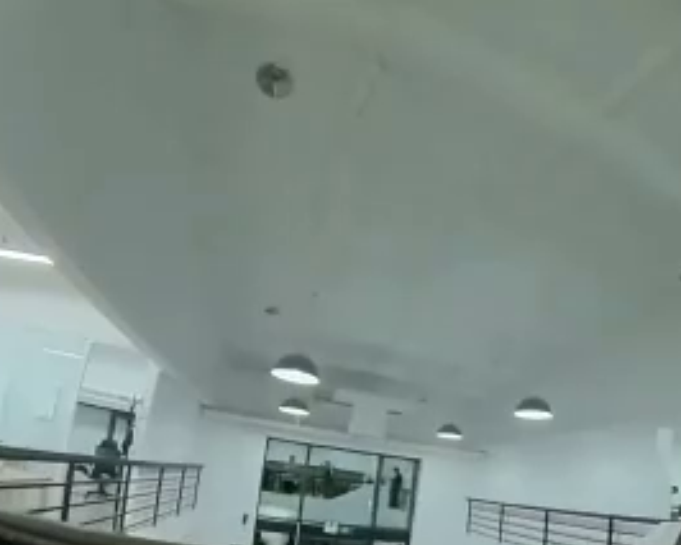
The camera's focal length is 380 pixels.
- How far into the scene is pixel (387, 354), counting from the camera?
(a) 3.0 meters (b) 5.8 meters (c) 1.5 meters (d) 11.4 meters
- b
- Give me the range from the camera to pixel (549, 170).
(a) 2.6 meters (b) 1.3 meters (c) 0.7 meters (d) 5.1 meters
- a
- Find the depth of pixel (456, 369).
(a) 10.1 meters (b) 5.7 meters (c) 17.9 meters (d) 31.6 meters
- b
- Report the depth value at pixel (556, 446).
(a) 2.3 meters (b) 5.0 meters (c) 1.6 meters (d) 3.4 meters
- b
